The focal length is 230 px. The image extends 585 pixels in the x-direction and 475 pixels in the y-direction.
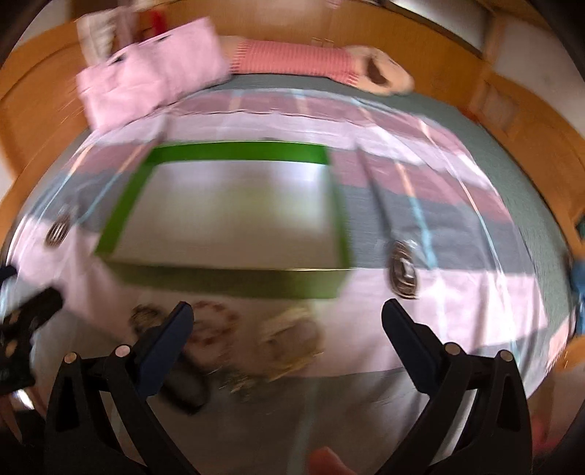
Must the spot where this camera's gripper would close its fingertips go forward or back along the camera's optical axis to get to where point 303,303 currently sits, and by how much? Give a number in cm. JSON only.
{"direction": "forward", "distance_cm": 11.6}

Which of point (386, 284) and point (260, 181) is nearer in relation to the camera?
point (386, 284)

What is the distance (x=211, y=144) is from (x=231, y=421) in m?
0.351

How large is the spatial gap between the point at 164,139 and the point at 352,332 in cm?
52.2

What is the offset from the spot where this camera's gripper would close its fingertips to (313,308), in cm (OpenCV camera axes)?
(2.6, 4.2, 11.3)

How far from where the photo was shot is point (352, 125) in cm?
51.6

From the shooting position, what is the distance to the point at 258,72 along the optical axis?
0.786m

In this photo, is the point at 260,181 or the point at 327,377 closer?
the point at 327,377

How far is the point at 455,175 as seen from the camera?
43.8 centimetres

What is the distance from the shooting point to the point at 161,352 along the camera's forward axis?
0.228 ft

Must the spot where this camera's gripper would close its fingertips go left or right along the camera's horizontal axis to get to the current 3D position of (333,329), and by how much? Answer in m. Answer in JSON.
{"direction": "right", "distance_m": 0.048}

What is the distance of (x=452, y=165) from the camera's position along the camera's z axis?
0.472 m

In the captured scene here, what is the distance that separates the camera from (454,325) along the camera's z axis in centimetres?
23.0

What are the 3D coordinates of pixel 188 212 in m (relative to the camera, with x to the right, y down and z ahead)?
(-0.147, -0.038, 0.308)

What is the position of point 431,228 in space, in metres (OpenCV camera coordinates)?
(0.242, -0.017, 0.327)

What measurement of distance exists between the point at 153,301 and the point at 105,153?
0.463m

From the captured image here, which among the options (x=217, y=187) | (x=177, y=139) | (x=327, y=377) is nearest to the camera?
(x=327, y=377)

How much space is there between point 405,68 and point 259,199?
131.2cm

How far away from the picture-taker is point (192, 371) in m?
0.187

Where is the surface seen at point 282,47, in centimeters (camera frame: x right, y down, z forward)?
(-2.6, -84.7, 73.0)

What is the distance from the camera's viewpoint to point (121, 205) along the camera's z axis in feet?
0.752

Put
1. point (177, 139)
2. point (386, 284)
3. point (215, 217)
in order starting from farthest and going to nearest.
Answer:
point (177, 139) → point (215, 217) → point (386, 284)

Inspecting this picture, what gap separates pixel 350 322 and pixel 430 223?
23.4cm

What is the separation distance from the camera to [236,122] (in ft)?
1.585

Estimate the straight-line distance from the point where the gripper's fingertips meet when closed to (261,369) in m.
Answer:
0.122

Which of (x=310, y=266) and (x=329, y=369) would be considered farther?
(x=310, y=266)

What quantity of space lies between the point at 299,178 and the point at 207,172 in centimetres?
15.3
